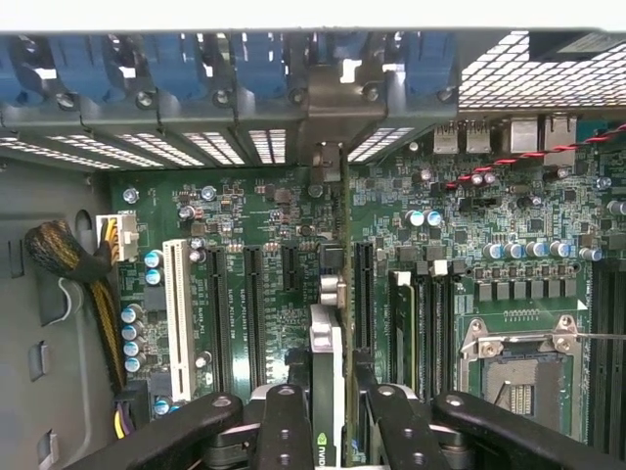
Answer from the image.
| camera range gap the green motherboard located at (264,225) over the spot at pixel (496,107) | 37 mm |
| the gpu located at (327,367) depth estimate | 131 mm |
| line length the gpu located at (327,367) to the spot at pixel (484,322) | 138 mm |
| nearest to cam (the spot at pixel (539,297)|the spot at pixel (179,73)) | The spot at pixel (179,73) |
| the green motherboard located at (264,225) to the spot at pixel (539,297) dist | 166 mm |
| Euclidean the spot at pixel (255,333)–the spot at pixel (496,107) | 171 mm |
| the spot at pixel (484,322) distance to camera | 228 mm |
